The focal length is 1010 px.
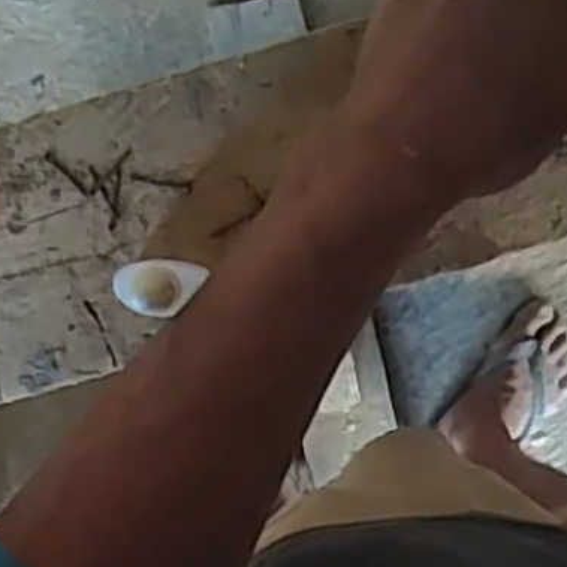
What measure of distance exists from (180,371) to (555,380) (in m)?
1.00

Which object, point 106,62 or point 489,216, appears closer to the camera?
point 489,216

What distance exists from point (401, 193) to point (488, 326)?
3.157 feet

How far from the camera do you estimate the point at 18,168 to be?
39.8 cm

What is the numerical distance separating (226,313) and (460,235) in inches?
4.91

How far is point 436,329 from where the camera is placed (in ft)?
4.16

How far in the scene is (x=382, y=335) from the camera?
49.78 inches

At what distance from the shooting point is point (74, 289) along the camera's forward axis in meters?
0.40

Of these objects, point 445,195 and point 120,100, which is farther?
point 120,100

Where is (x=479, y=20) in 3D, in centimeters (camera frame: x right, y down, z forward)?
(6.3, -8.4, 32.4)

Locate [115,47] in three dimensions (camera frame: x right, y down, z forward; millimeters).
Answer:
(-208, -294, 1235)

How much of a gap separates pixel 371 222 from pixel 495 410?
2.971 ft

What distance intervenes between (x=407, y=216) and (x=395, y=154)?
0.02m

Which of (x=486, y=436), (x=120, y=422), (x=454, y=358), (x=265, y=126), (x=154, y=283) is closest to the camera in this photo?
(x=120, y=422)

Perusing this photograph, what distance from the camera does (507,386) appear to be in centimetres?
119.6

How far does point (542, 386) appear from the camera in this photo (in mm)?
1229

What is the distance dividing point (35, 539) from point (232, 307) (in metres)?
0.09

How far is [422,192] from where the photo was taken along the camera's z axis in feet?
1.06

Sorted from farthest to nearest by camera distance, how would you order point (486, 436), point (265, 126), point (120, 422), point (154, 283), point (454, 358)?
point (454, 358), point (486, 436), point (265, 126), point (154, 283), point (120, 422)

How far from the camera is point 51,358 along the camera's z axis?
15.75 inches

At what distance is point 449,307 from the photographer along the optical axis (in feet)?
4.15

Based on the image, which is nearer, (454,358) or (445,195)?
(445,195)

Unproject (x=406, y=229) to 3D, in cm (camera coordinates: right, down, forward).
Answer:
(3.9, -1.7, 32.4)
